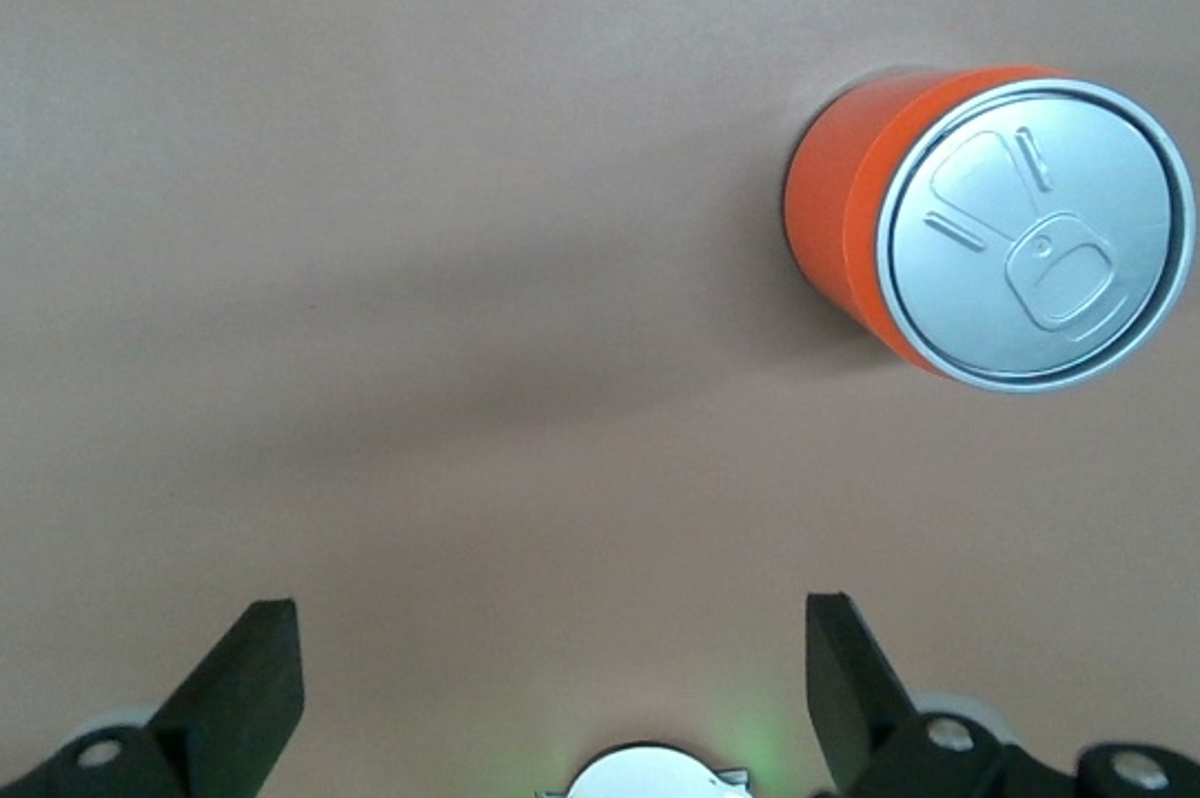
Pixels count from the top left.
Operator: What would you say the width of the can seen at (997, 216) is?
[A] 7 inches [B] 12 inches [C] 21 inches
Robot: A
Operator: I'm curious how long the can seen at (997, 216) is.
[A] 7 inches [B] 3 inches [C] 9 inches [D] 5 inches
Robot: C
